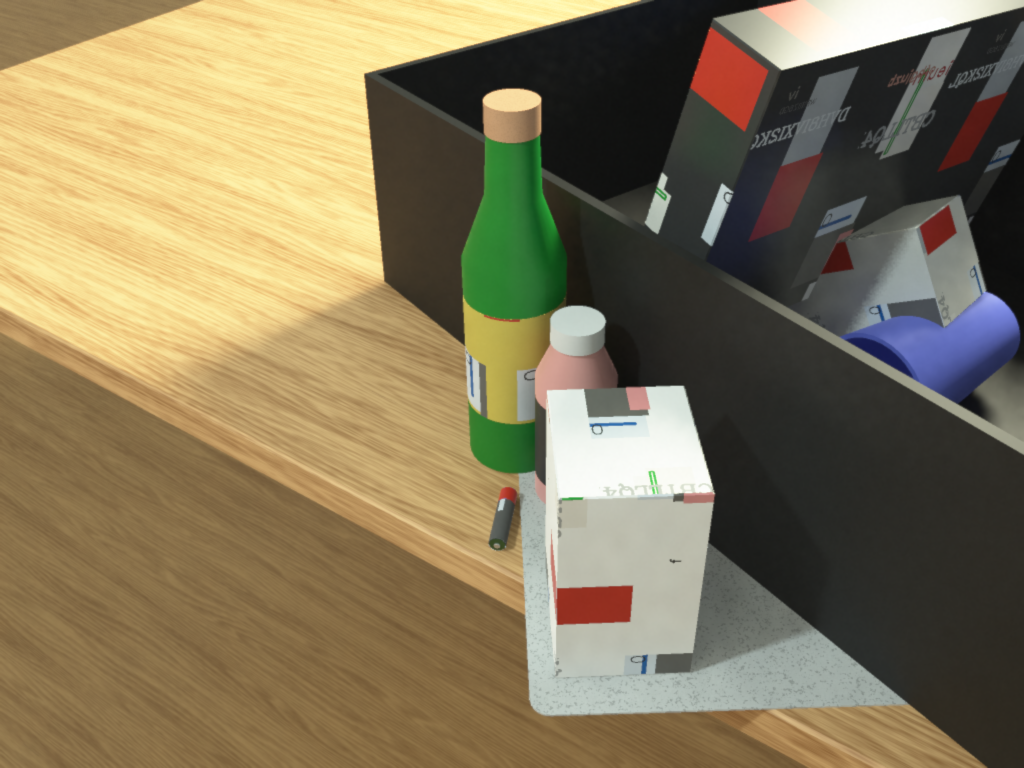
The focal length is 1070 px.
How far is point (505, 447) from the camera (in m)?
0.658
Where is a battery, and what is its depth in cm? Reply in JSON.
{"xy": [502, 519], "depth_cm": 62.4}
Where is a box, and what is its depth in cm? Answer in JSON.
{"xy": [899, 270], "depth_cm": 66.4}
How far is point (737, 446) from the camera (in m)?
0.565
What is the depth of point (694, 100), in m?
0.566
